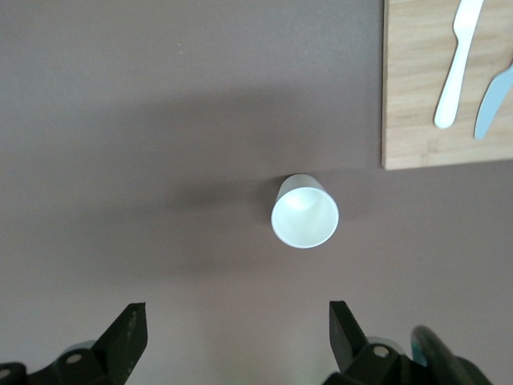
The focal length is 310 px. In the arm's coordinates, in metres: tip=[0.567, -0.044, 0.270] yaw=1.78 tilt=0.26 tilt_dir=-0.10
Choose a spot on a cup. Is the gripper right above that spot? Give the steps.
Cup: at (305, 212)
Where the gripper would land: (264, 165)
Error right in the image ≈ 0.056 m
Error up in the image ≈ -0.062 m
Image right, in the arm's axes = (cos(yaw), sin(yaw)) = (cos(1.78), sin(1.78)) = (-0.208, 0.978)
Image up, in the arm's axes = (-sin(yaw), cos(yaw)) = (-0.978, -0.208)
Move = error right * image right + error up * image up = 0.056 * (-0.208, 0.978) + (-0.062) * (-0.978, -0.208) = (0.049, 0.068) m
New position = tip + move = (0.567, -0.044) + (0.049, 0.068) = (0.616, 0.024) m
Length of the move = sqrt(0.049^2 + 0.068^2) = 0.084 m
Lined up (within 0.02 m)? 0.084 >= 0.02, so no
